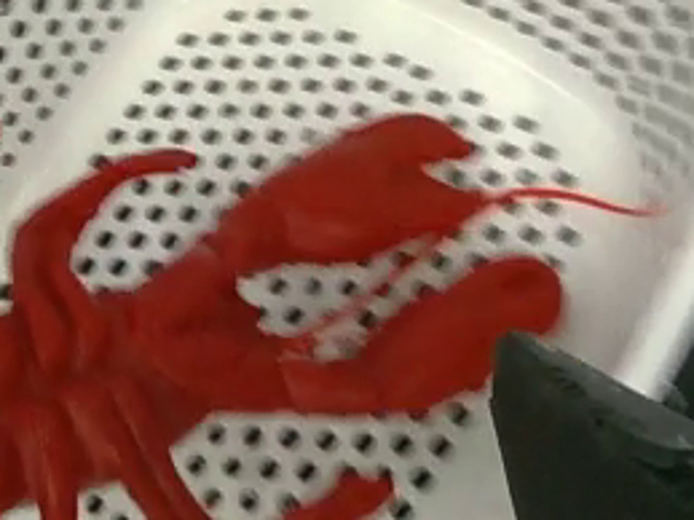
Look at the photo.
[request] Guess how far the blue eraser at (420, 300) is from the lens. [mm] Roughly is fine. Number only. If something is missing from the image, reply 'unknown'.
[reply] unknown
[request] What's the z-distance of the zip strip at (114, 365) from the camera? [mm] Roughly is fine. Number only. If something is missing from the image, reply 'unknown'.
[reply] unknown
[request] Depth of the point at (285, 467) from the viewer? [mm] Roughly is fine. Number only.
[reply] 342
